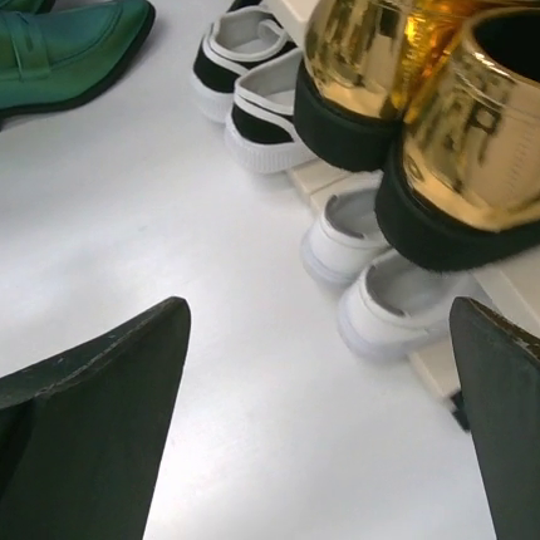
With respect to the gripper's fingertips, which is farther: the sole near (349, 141) or the black-and-white sneaker near (263, 141)?
=> black-and-white sneaker
Would the chunky white sneaker near (344, 239) come within reach after the fingertips travel 20 inches straight toward it? Yes or no?
=> yes
